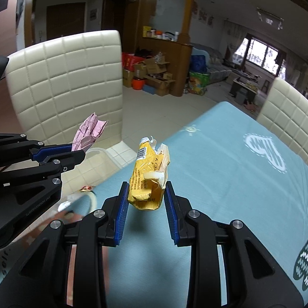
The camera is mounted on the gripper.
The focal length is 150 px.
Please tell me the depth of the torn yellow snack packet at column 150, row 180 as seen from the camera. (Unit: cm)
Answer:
About 11.1 centimetres
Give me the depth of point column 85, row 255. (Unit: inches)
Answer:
About 1.8 inches
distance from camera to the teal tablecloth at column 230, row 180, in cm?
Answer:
About 23.1 centimetres
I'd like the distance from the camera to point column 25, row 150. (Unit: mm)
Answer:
About 103 millimetres
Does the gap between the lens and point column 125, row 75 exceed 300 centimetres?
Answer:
No
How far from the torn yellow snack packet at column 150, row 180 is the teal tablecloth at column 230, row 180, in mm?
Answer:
About 185 millimetres
